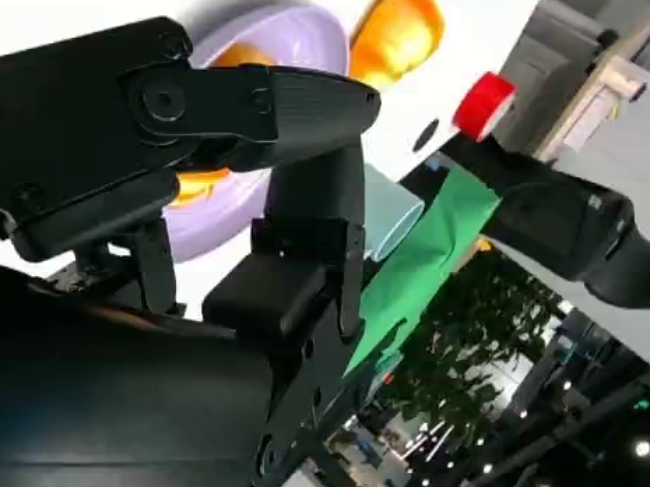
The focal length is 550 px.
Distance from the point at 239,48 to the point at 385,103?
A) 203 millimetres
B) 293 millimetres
B) 293 millimetres
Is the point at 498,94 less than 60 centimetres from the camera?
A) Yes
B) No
B) No
